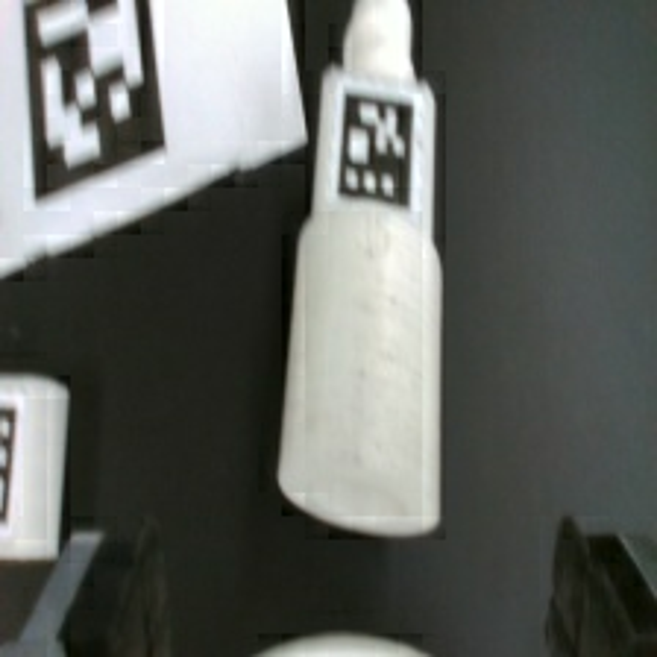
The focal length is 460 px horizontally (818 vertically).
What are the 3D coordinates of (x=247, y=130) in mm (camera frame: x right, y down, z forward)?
(-31, -39, 169)

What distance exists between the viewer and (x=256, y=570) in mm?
148

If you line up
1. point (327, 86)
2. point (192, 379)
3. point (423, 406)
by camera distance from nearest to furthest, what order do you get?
point (423, 406) → point (327, 86) → point (192, 379)

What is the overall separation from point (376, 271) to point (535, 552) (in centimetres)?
7.8

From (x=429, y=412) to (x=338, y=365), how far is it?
0.02 meters

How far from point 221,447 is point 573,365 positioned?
0.387 ft

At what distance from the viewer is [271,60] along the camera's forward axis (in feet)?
0.56

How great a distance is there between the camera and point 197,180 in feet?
0.55

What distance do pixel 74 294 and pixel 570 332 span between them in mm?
170

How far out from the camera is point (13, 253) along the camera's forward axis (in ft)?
0.54

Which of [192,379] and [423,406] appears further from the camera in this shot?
[192,379]

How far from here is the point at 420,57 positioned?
0.17 meters

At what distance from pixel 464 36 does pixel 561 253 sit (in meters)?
0.06

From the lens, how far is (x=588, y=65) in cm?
16.8

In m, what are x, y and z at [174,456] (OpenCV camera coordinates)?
(-0.053, 0.025, 0.154)

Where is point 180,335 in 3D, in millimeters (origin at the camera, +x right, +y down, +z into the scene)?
(-53, 2, 160)

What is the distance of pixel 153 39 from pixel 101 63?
0.067ft

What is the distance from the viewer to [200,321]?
16.0cm

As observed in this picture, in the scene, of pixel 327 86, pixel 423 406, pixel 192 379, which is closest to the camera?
pixel 423 406

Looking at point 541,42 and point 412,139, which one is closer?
point 412,139

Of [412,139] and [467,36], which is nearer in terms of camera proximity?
[412,139]

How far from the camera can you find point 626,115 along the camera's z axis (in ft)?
0.54

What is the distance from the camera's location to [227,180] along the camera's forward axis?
0.17m
